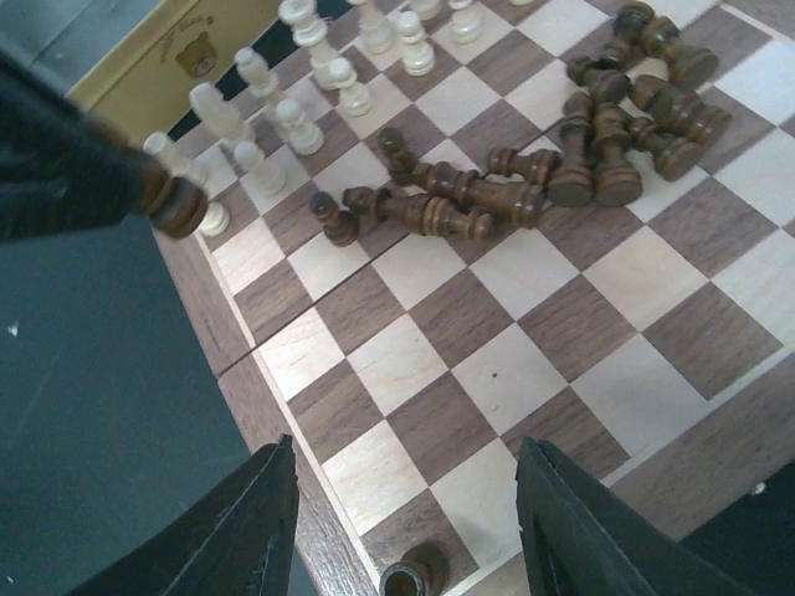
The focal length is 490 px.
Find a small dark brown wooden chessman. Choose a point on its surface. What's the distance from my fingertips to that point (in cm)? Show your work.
Where the fingertips would meet: pixel (406, 468), depth ≈ 9.6 cm
Small dark brown wooden chessman: pixel (429, 216), depth ≈ 19.2 cm
Ahead = object depth − fingertip depth = 19.2 − 9.6 = 9.6 cm
Right of the fingertips ≈ 1.2 cm
Down from the fingertips ≈ -6.6 cm
Total distance = √(ahead² + right² + down²) = √(9.6² + 1.2² + (-6.6)²) = 11.7 cm
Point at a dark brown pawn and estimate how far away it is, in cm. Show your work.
Pixel: (691, 62)
Edge pixels: (644, 30), (707, 78)
Span in pixels = √((707 − 644)² + (78 − 30)²) = 79 px
Actual span ≈ 3.2 cm
Depth = focal length × actual span / span in pixels = 490 × 3.2 / 79 = 19.8 cm
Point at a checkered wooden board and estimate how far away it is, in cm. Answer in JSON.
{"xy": [591, 332], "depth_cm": 17.4}
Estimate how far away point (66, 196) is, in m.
0.11
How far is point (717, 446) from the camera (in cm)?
15.1
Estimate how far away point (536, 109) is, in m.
0.21
